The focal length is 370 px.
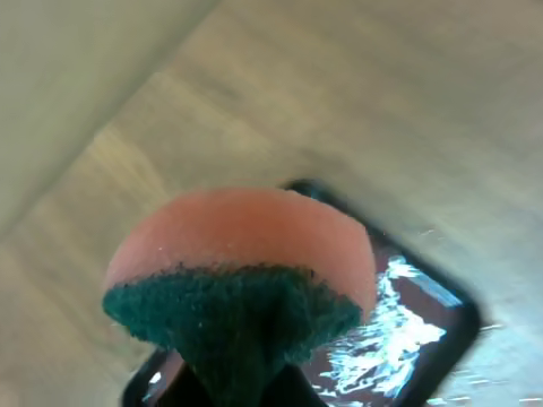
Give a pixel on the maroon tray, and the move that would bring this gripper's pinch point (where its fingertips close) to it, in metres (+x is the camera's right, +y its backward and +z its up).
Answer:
(420, 328), offset (0.139, -0.238, -0.076)

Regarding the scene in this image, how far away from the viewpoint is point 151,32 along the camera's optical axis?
407mm

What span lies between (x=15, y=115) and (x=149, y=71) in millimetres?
154

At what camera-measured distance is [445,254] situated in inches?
13.69

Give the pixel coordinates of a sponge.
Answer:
(239, 260)

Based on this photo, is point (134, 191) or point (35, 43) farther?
point (134, 191)

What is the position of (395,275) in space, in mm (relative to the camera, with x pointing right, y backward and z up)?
(111, -344, -65)

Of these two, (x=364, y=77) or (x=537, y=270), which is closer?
(x=537, y=270)

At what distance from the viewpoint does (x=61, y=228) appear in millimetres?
397

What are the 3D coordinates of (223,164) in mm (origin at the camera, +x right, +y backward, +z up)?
(-52, -391, 42)

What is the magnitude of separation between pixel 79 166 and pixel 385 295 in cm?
35.7

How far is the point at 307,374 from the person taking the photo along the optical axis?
333mm

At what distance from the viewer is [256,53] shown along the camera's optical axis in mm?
415

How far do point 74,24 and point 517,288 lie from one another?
471 millimetres

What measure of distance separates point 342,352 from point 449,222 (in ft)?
0.509

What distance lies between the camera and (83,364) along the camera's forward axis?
14.23 inches

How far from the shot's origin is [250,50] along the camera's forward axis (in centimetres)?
41.7

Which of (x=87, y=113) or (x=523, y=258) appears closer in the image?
(x=523, y=258)

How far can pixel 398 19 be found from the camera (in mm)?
404
